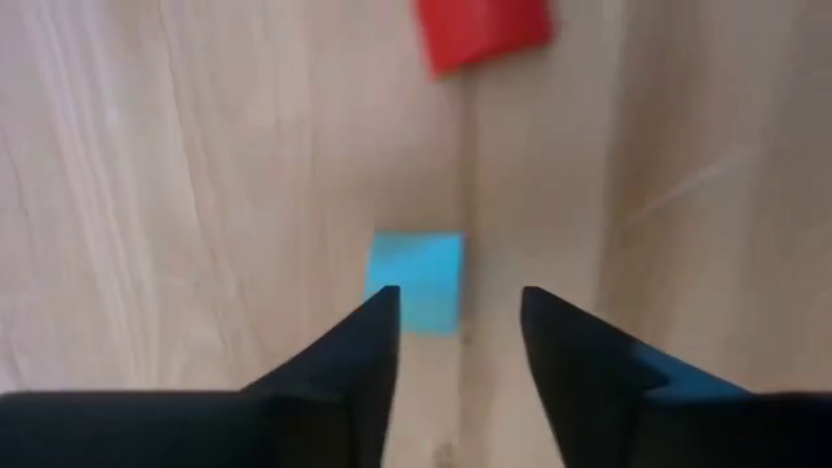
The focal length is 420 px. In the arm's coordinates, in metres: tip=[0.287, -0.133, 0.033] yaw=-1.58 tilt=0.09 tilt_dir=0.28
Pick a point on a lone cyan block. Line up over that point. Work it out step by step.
Lone cyan block: pixel (416, 278)
Going straight down, the gripper lands at: (453, 274)
Offset right in the picture ≈ -0.012 m
Offset up in the picture ≈ -0.001 m
Picture right, in the arm's axes = (cos(yaw), sin(yaw)) = (cos(-1.58), sin(-1.58)) = (-0.009, -1.000)
Picture up, in the arm's axes = (-sin(yaw), cos(yaw)) = (1.000, -0.009)
Move = offset right × picture right + offset up × picture up = -0.012 × (-0.009, -1.000) + (-0.001) × (1.000, -0.009) = (-0.001, 0.012) m
Target = tip + move = (0.287, -0.133) + (-0.001, 0.012) = (0.286, -0.121) m
Distance to move = √((-0.001)² + 0.012²) = 0.012 m
Lined up to begin with (within 0.02 m)? 0.012 < 0.02, so yes
